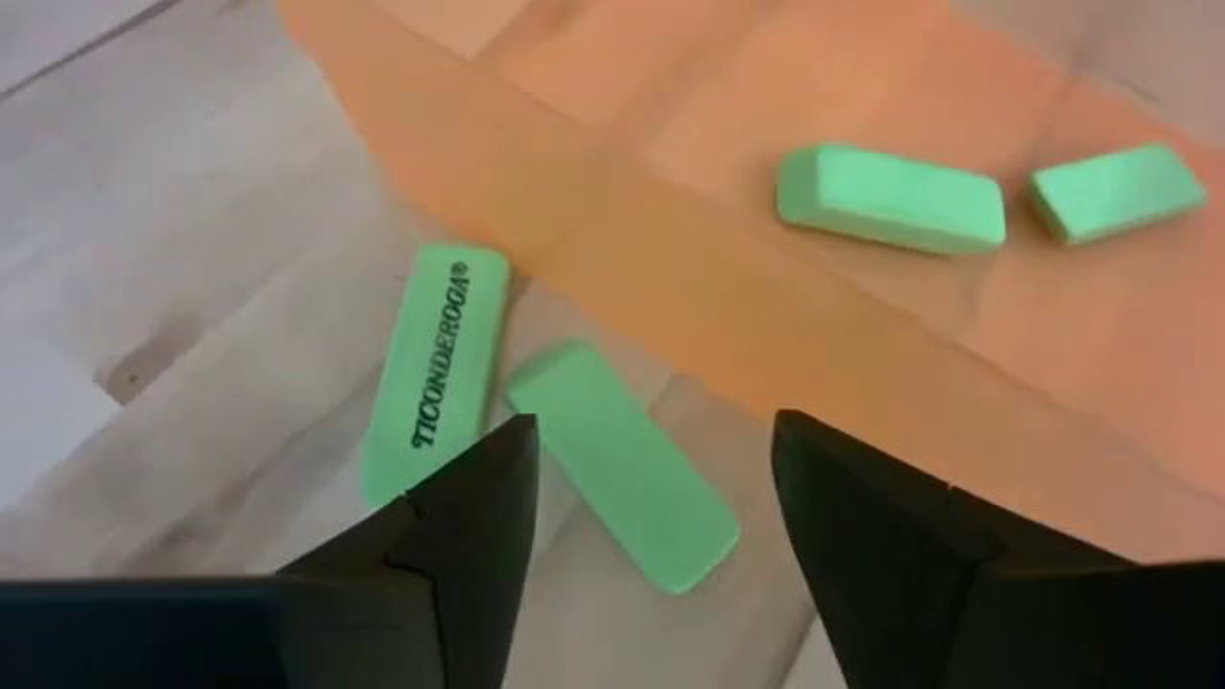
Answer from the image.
How much is the width of the bright green block seen at x=877, y=198?
Approx. 0.022 m.
Need depth of the bright green block seen at x=877, y=198 from the camera.
Approx. 0.164 m.
From end to end, how long is the bright green block seen at x=877, y=198?
Approx. 0.061 m.
